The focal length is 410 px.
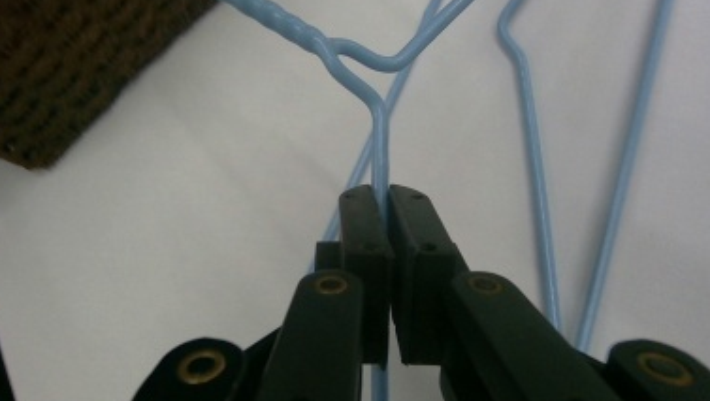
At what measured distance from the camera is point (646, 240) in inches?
5.73

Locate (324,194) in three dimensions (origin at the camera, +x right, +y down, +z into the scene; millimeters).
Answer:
(-14, -3, 191)

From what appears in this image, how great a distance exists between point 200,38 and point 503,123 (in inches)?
7.38

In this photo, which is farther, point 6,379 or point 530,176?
point 6,379

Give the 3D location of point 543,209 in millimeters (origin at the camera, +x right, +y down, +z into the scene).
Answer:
(71, 4, 157)

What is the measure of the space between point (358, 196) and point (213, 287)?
0.380 feet

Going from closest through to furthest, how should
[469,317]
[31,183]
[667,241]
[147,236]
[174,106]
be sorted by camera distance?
1. [469,317]
2. [667,241]
3. [147,236]
4. [174,106]
5. [31,183]

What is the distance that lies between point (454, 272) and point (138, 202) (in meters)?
0.21

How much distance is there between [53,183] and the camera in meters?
0.26

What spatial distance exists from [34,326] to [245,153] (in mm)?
159

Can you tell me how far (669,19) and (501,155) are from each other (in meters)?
0.08

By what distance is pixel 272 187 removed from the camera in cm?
20.2

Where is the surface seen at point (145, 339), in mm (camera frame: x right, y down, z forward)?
(-105, 70, 199)

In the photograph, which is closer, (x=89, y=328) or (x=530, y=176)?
(x=530, y=176)

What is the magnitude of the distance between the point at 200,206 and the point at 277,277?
62 mm

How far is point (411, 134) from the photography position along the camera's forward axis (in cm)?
18.6

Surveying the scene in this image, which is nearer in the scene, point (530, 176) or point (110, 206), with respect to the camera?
point (530, 176)

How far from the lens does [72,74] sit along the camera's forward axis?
0.23 m

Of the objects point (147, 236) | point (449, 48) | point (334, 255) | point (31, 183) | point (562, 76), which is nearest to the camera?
point (334, 255)

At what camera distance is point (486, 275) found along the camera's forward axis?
0.08 m

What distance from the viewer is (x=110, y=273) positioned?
8.64 inches

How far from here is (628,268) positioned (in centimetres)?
14.5

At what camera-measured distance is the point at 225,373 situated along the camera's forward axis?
0.06 metres
